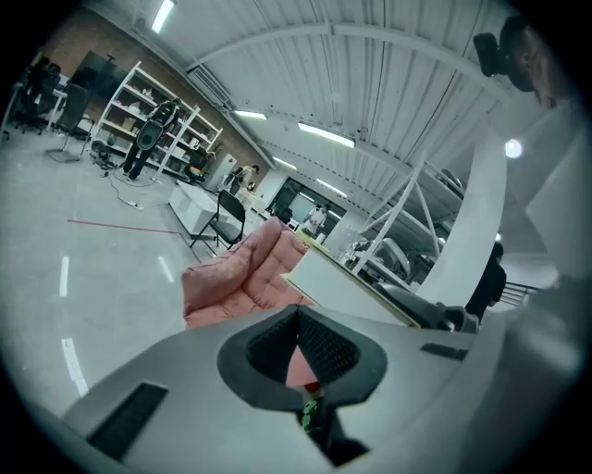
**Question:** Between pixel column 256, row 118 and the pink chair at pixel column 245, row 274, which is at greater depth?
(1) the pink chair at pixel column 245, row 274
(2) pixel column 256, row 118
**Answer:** (2) pixel column 256, row 118

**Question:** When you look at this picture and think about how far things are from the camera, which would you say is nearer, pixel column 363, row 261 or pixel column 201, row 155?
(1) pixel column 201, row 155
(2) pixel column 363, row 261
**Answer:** (2) pixel column 363, row 261

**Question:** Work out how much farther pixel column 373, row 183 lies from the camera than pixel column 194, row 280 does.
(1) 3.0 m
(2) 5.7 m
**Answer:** (1) 3.0 m

